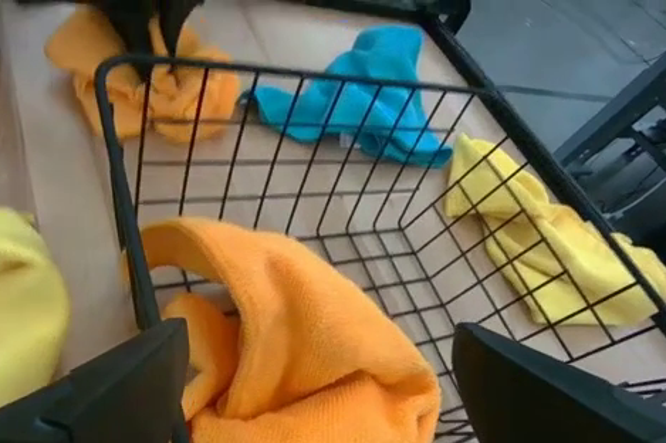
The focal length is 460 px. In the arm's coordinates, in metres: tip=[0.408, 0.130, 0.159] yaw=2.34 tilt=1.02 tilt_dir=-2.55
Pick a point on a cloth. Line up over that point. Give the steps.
Cloth: at (594, 264)
Spot straight below the gripper: (246, 435)
Error right in the picture ≈ 0.316 m
Error up in the picture ≈ 0.185 m
Picture right, in the arm's axes = (cos(yaw), sin(yaw)) = (cos(2.34), sin(2.34)) = (-0.696, 0.718)
Picture up, in the arm's axes = (-sin(yaw), cos(yaw)) = (-0.718, -0.696)
Move = error right · picture right + error up · picture up = 0.316 · (-0.696, 0.718) + 0.185 · (-0.718, -0.696) = (-0.353, 0.098) m
New position = tip + move = (0.408, 0.130) + (-0.353, 0.098) = (0.055, 0.228) m
Distance to move = √((-0.353)² + 0.098²) = 0.366 m
Lined up to begin with (within 0.02 m)? 0.366 ≥ 0.02, so no
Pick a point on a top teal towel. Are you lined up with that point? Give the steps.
Top teal towel: at (382, 57)
Spot straight below the gripper: (246, 435)
Error right in the picture ≈ 0.123 m
Error up in the picture ≈ 0.377 m
Picture right, in the arm's axes = (cos(yaw), sin(yaw)) = (cos(2.34), sin(2.34)) = (-0.696, 0.718)
Picture up, in the arm's axes = (-sin(yaw), cos(yaw)) = (-0.718, -0.696)
Move = error right · picture right + error up · picture up = 0.123 · (-0.696, 0.718) + 0.377 · (-0.718, -0.696) = (-0.356, -0.174) m
New position = tip + move = (0.408, 0.130) + (-0.356, -0.174) = (0.052, -0.044) m
Distance to move = √((-0.356)² + (-0.174)²) = 0.396 m
Lined up (within 0.02 m)? 0.396 ≥ 0.02, so no
